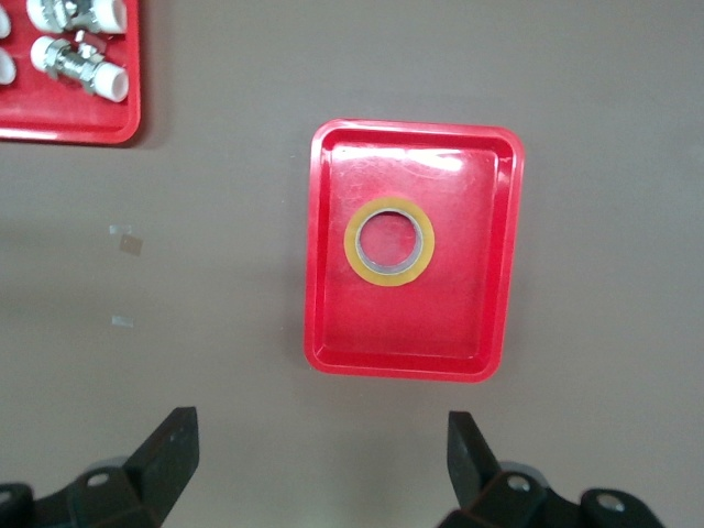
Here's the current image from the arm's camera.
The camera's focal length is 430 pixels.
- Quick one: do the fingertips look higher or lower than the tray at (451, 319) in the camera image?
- lower
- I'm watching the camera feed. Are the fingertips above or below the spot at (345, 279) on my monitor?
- below
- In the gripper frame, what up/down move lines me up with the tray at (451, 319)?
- down: 6.3 cm
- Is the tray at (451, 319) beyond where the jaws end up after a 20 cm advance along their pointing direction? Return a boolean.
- true
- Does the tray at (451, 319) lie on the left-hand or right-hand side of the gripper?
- right
